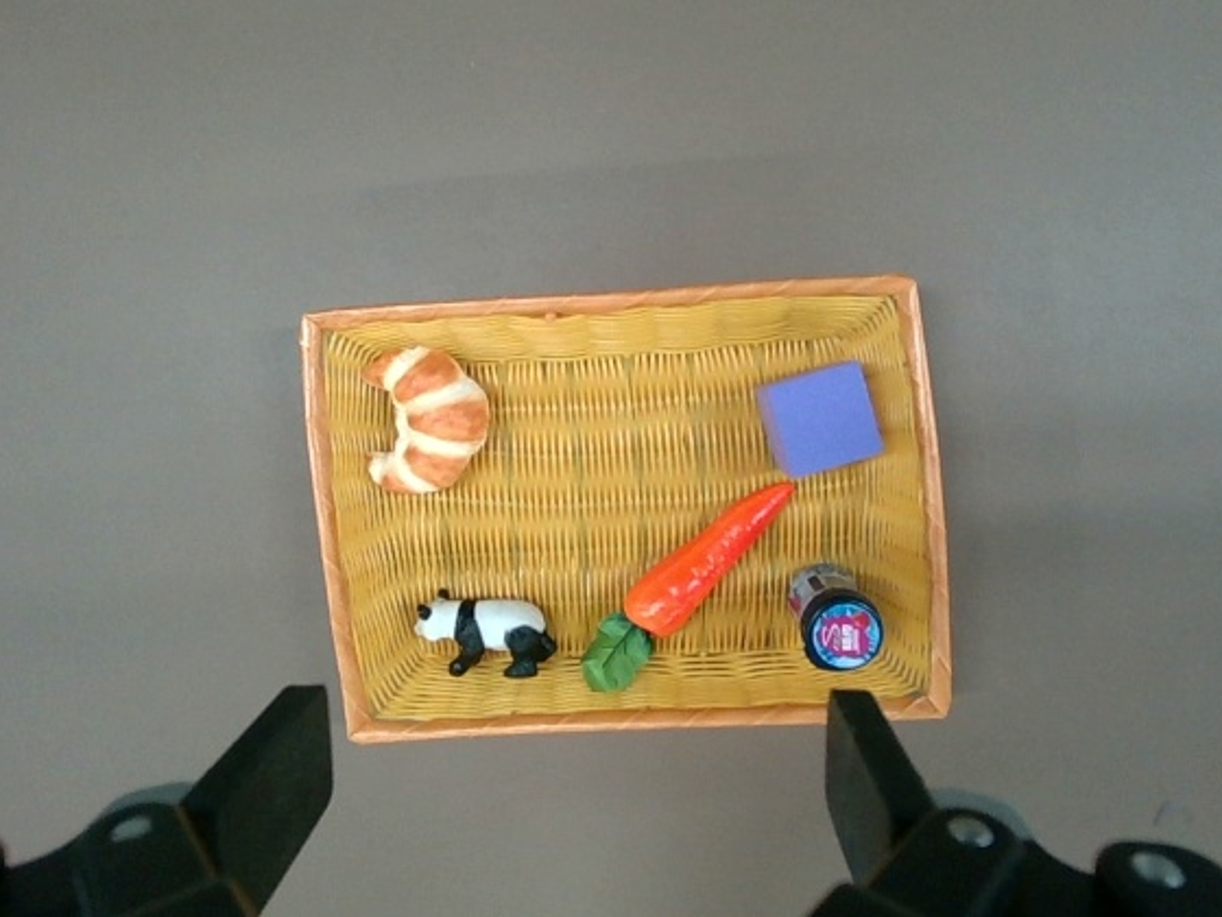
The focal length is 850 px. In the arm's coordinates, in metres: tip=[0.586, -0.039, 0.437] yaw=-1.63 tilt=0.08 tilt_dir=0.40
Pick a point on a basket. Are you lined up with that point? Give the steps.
Basket: at (627, 437)
Where the gripper would land: (641, 499)
Gap right in the image ≈ -0.010 m
Gap up in the image ≈ 0.045 m
Image right, in the arm's axes = (cos(yaw), sin(yaw)) = (cos(-1.63), sin(-1.63)) = (-0.059, -0.998)
Image up, in the arm's axes = (-sin(yaw), cos(yaw)) = (0.998, -0.059)
Move = gap right × image right + gap up × image up = -0.010 × (-0.059, -0.998) + 0.045 × (0.998, -0.059) = (0.045, 0.007) m
Target = tip + move = (0.586, -0.039) + (0.045, 0.007) = (0.631, -0.032) m
Length of the move = √(0.045² + 0.007²) = 0.046 m
Lined up (within 0.02 m)? 0.046 ≥ 0.02, so no
